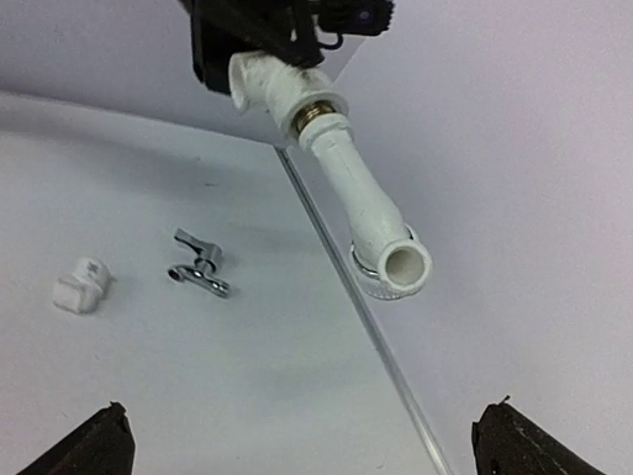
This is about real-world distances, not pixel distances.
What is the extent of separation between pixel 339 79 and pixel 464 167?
35.4 cm

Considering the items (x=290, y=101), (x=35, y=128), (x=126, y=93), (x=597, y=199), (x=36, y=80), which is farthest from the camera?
(x=126, y=93)

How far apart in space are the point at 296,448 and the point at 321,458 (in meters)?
0.034

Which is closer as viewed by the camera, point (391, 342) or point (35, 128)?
point (35, 128)

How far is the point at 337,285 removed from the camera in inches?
26.83

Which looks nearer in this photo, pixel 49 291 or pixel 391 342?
pixel 49 291

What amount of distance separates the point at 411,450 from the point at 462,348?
166mm

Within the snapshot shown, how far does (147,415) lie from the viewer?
1.226 feet

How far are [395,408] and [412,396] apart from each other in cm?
6.4

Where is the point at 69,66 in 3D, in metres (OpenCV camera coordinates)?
(-0.394, -0.273, 0.563)

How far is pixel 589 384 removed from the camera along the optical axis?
0.443 m

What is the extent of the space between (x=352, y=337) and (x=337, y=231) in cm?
22.6

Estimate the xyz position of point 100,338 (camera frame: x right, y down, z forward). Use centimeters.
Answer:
(-22.3, 10.7, 39.5)

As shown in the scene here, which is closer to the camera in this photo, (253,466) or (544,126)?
(253,466)

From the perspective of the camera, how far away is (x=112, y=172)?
558 mm

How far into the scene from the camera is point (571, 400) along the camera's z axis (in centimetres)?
45.7

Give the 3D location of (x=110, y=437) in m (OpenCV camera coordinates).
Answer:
(-0.050, 0.050, 0.089)

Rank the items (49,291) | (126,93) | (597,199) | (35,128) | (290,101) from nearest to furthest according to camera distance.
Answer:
(290,101)
(49,291)
(597,199)
(35,128)
(126,93)

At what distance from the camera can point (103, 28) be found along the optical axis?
542 millimetres

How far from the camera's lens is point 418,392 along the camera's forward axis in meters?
0.634

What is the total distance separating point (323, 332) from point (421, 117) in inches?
14.94

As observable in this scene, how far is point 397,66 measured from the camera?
2.354ft

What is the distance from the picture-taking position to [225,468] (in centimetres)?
38.1
